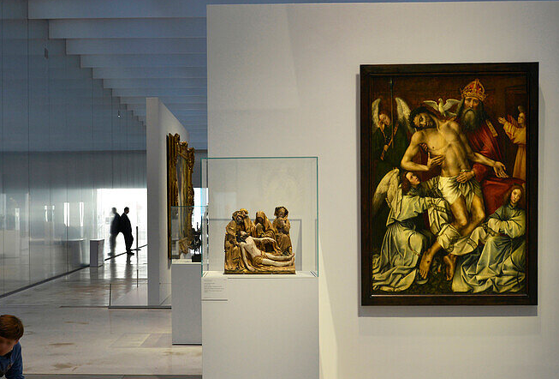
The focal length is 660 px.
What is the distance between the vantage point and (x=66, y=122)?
19.1 m

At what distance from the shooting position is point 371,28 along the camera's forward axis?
6.27m

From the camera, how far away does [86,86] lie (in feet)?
70.0

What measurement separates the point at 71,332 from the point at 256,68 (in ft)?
20.0

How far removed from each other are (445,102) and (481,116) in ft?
1.11

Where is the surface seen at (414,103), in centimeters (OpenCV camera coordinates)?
(121, -77, 613)

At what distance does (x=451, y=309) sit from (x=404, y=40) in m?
2.50

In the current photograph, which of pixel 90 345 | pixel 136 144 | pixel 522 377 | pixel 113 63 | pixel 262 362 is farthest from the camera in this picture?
pixel 136 144

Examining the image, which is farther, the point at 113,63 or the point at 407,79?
the point at 113,63

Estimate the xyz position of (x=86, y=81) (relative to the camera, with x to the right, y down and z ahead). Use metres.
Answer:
(-6.35, -3.57, 21.40)

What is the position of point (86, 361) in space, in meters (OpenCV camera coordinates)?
(-2.47, 2.19, 8.12)

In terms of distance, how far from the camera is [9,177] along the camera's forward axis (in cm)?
1470

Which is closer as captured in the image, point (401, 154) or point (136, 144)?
point (401, 154)

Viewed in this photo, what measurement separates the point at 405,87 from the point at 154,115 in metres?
8.08

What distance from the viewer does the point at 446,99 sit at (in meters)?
6.13

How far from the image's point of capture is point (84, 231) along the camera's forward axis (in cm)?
2167

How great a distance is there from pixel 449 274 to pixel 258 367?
79.4 inches

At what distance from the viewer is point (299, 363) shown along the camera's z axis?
5246mm

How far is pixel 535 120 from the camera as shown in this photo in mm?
6137

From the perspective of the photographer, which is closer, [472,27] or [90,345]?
[472,27]

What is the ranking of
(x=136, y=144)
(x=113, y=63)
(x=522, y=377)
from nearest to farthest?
(x=522, y=377), (x=113, y=63), (x=136, y=144)

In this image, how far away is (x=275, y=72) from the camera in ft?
20.3

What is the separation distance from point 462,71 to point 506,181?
1058mm
